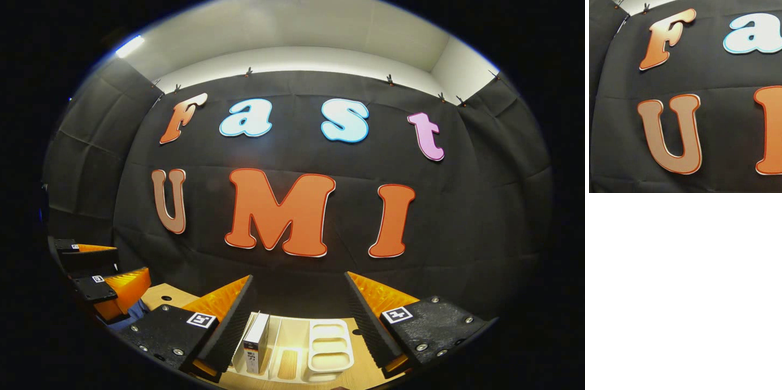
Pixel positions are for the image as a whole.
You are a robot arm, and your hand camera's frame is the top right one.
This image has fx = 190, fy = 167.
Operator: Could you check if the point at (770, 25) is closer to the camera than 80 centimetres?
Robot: Yes
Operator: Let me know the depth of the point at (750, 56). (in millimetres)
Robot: Somewhere near 566 millimetres.
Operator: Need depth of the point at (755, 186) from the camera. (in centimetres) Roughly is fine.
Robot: The depth is 50 centimetres.
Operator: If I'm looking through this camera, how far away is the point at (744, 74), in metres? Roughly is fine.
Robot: Roughly 0.56 metres from the viewpoint.
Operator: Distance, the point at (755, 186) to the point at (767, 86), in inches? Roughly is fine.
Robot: The distance is about 15 inches.
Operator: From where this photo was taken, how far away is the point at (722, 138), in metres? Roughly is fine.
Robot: The point at (722, 138) sits about 0.57 metres away.
